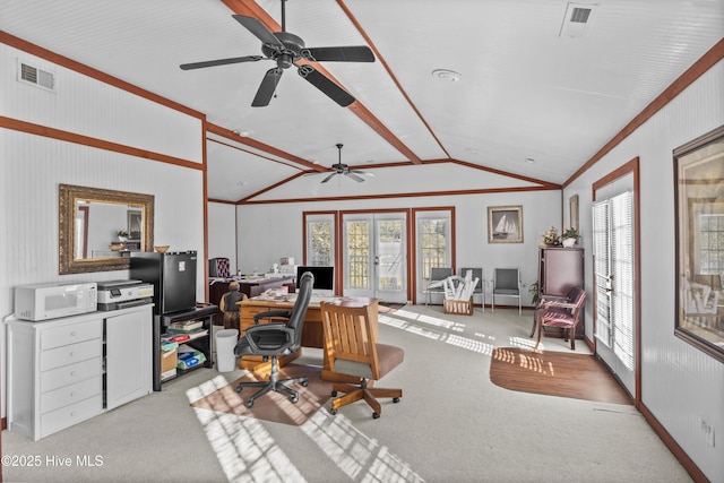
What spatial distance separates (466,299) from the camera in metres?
7.48

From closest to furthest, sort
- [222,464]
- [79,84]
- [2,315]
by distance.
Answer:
1. [222,464]
2. [2,315]
3. [79,84]

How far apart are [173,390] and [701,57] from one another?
483cm

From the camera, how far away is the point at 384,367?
125 inches

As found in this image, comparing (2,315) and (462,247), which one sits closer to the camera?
(2,315)

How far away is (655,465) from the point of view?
8.40ft

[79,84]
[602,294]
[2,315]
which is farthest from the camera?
[602,294]

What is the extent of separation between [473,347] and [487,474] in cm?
288

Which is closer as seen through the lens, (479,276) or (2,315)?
(2,315)

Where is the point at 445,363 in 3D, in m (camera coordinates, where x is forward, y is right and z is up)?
(4.63, 0.97, -1.43)

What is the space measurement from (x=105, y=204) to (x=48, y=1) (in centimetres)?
178

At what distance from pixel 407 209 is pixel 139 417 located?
6.55 metres

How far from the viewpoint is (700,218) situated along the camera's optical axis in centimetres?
231

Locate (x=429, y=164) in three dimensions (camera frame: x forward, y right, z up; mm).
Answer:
(8641, 1469, 1679)

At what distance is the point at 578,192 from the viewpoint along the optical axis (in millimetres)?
6047

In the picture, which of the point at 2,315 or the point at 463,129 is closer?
the point at 2,315

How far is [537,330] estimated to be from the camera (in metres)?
5.56

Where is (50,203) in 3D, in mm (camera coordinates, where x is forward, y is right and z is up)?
(3445, -2712, 335)

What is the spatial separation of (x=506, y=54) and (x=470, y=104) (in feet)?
4.67

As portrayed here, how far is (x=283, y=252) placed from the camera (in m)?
9.79

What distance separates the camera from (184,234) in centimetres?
482

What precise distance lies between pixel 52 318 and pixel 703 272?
4477 millimetres

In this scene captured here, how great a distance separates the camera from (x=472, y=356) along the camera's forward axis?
192 inches
